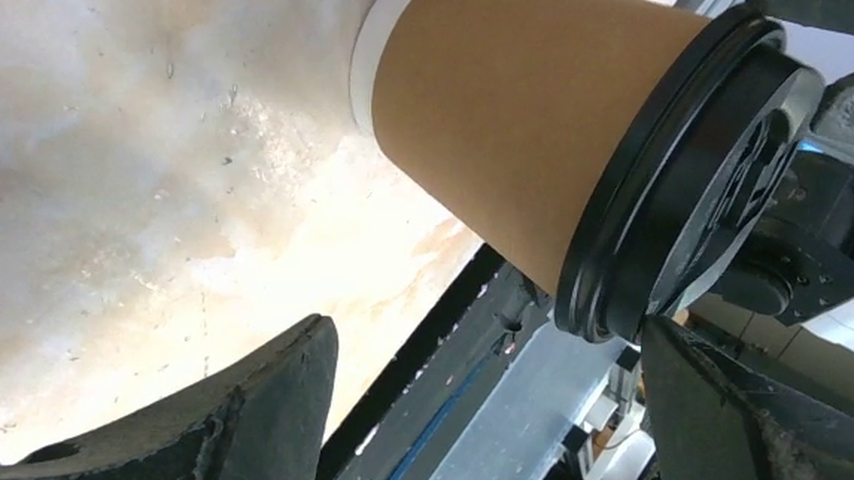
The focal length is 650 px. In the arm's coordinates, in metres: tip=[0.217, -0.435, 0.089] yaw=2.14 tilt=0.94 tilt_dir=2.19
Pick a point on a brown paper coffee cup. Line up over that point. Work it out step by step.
Brown paper coffee cup: at (513, 60)
Spot straight below the gripper: (275, 198)
Offset right in the picture ≈ 0.039 m
Offset up in the picture ≈ 0.041 m
Picture right, in the arm's axes = (cos(yaw), sin(yaw)) = (cos(2.14), sin(2.14)) = (-0.539, 0.842)
Picture up, in the arm's axes = (-sin(yaw), cos(yaw)) = (-0.842, -0.539)
Move = offset right × picture right + offset up × picture up = 0.039 × (-0.539, 0.842) + 0.041 × (-0.842, -0.539) = (-0.056, 0.011) m
Goal = tip + move = (0.217, -0.435) + (-0.056, 0.011) = (0.161, -0.424) m
Length of the move = √((-0.056)² + 0.011²) = 0.057 m
Lined up to begin with (within 0.02 m)? 0.057 ≥ 0.02, so no
